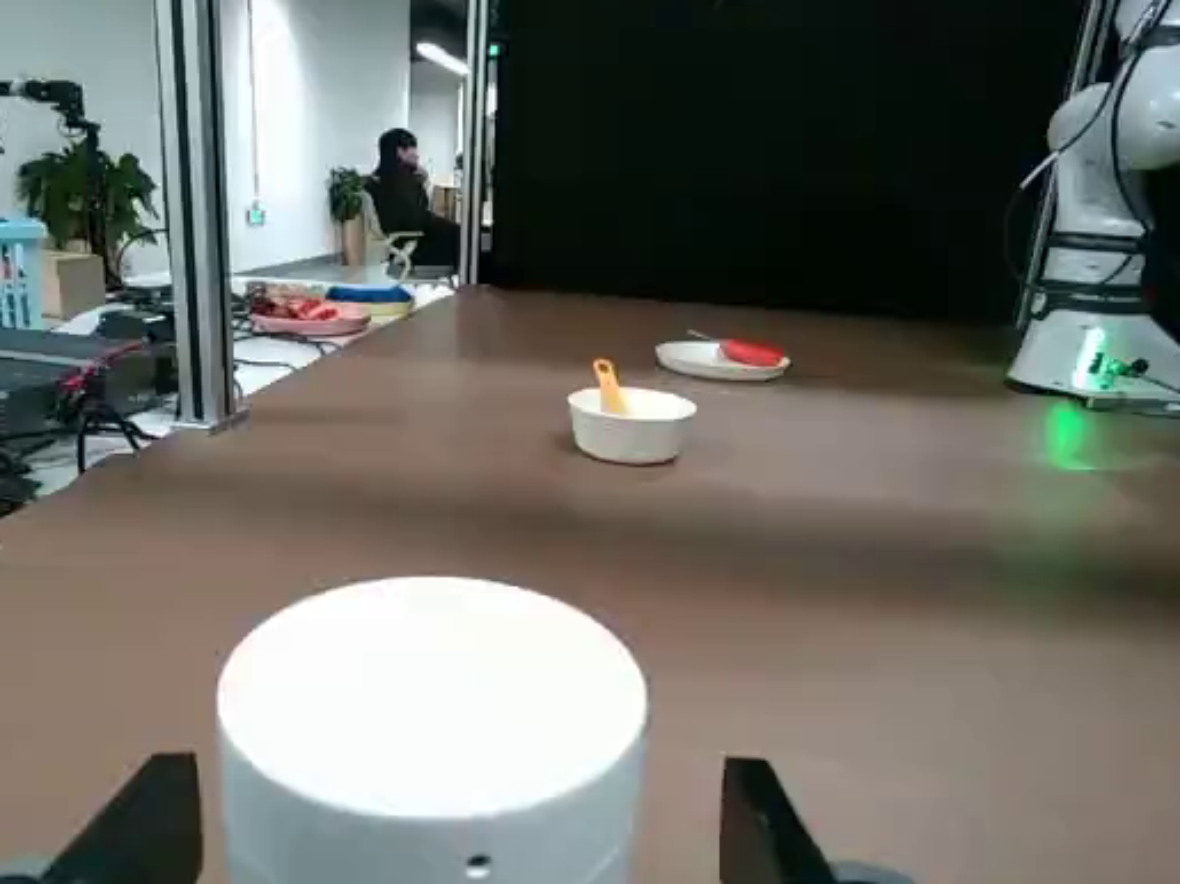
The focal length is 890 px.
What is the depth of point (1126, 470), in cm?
85.3
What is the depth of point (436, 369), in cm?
114.4
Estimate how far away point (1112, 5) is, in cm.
156.5
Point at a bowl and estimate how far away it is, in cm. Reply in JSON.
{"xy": [638, 438], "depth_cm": 79.0}
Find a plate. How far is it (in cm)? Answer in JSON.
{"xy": [688, 358], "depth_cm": 120.0}
